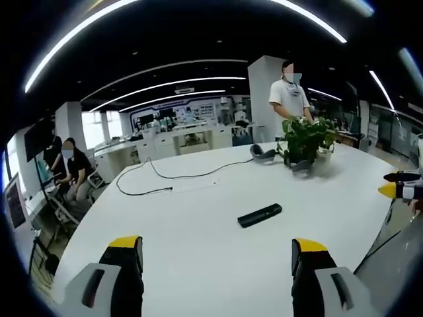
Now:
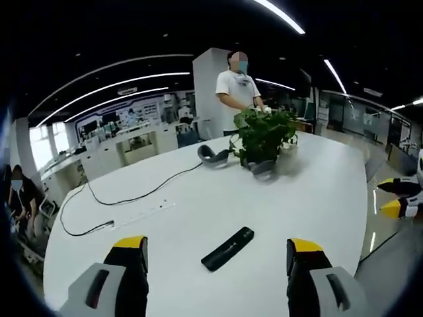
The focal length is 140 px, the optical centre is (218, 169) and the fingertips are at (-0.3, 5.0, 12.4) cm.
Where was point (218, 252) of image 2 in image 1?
[252, 216]
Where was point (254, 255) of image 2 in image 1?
[278, 224]
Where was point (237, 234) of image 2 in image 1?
[269, 207]
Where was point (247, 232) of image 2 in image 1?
[277, 208]
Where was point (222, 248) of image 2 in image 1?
[255, 213]
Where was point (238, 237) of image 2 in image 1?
[269, 209]
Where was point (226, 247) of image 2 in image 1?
[258, 214]
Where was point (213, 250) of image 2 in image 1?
[248, 213]
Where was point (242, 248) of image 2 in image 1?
[271, 217]
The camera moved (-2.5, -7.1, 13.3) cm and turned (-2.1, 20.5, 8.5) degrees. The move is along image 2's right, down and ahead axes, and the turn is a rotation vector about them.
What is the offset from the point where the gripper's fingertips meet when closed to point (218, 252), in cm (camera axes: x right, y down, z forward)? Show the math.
Match in image 1: (252, 216)
Lens distortion: too large to triangulate
Depth by eye ≈ 27.7 cm
Right of the camera ≈ -0.1 cm
Down from the camera ≈ 18.8 cm
Offset = (right, down, depth) - fingertips = (-0.1, 18.8, 27.7) - (-0.3, 5.0, 12.4) = (0.2, 13.8, 15.3) cm
Between the fingers? no
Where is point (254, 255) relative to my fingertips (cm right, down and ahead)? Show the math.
Match in image 1: (278, 224)
Lens distortion: too large to triangulate
Depth by eye ≈ 27.0 cm
Right of the camera ≈ 8.1 cm
Down from the camera ≈ 19.8 cm
Offset = (right, down, depth) - fingertips = (8.1, 19.8, 27.0) - (-0.3, 5.0, 12.4) = (8.4, 14.8, 14.6) cm
Between the fingers? no
